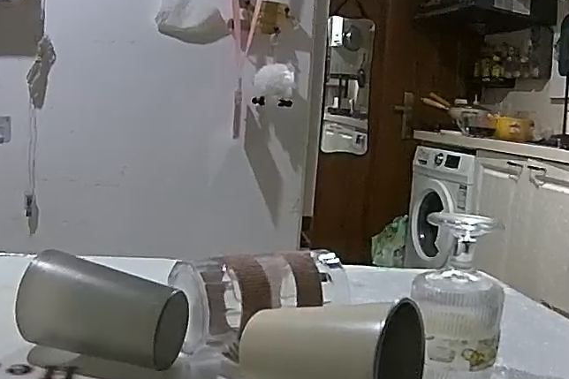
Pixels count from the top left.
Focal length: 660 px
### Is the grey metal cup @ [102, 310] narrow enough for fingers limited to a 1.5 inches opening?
No

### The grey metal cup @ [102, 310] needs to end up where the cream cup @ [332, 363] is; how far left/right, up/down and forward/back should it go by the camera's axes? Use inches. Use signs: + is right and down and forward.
5.9, 1.0, -3.0

